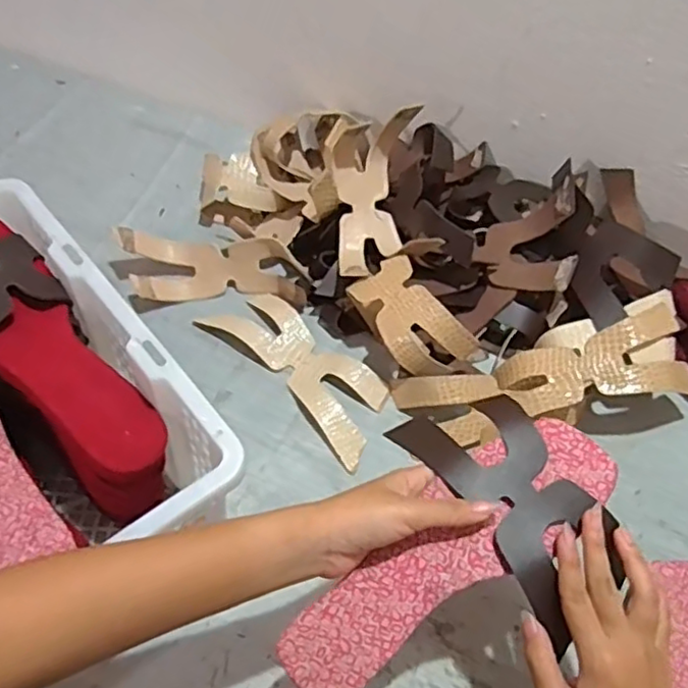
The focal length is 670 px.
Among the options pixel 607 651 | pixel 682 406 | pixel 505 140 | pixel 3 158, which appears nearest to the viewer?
pixel 607 651

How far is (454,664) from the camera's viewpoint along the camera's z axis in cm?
51.0

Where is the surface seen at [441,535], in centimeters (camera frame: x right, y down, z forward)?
(6.3, 12.4, 42.4)

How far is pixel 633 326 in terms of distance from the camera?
575 mm

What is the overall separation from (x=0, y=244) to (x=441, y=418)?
1.281 ft

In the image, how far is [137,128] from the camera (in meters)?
0.857

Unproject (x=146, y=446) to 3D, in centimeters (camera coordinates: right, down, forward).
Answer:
(-14.2, 7.5, 48.9)

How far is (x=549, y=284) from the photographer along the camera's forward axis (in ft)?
2.109

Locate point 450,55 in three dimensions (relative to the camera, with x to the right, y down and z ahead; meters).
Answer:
(0.104, -0.280, 0.666)

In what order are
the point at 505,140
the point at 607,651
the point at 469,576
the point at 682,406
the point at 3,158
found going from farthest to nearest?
the point at 3,158 → the point at 505,140 → the point at 682,406 → the point at 469,576 → the point at 607,651

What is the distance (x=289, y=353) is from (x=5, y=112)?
20.09 inches

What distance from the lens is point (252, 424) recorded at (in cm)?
63.4

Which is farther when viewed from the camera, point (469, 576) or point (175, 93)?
point (175, 93)

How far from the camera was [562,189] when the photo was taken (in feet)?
2.050

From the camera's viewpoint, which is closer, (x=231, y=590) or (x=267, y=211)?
(x=231, y=590)

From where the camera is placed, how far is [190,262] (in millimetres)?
714

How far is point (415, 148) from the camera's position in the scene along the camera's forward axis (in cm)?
74.9

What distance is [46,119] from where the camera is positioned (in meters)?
0.872

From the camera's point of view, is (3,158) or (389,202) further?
(3,158)

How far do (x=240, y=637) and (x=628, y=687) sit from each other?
0.957 ft

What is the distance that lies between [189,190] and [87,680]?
52.5cm

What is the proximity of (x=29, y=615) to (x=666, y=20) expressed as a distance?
61.1cm

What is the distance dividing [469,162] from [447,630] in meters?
0.466
